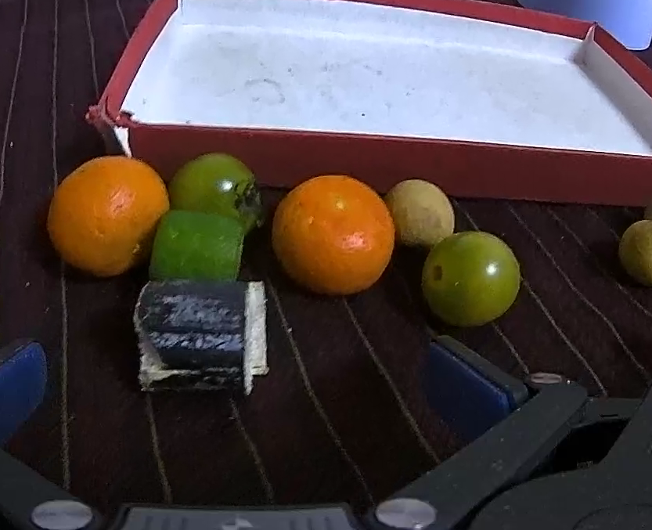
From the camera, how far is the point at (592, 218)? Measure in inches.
Roughly 10.3 in from the viewpoint.
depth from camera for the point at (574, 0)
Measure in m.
It's roughly 0.467 m from the lens.
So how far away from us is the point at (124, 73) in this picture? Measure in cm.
Looks like 24.5 cm.
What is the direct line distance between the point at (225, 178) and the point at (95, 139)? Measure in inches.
About 3.8 in apart.
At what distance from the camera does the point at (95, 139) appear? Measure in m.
The camera is 0.257 m from the point at (95, 139).
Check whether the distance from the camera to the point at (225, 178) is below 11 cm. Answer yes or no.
no
